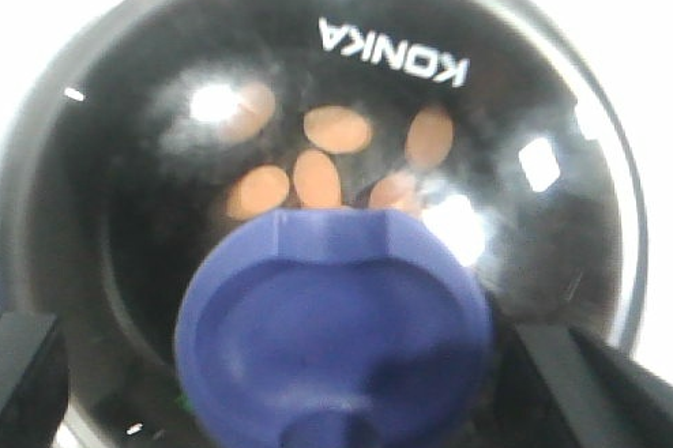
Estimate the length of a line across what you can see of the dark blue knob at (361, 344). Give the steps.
Real size ≈ 6.1 cm
Endpoints: (176, 338), (489, 349)
Size in pixels = √((489 - 176)² + (349 - 338)²) = 313 px
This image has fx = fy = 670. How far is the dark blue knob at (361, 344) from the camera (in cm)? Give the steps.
Distance = focal length × real size / size in pixels = 670 × 6.1 / 313 = 13.1 cm
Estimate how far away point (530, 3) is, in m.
0.169
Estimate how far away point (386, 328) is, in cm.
13.7
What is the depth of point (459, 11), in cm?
16.8
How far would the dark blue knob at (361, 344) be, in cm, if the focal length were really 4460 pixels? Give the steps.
Distance = focal length × real size / size in pixels = 4460 × 6.1 / 313 = 86.9 cm
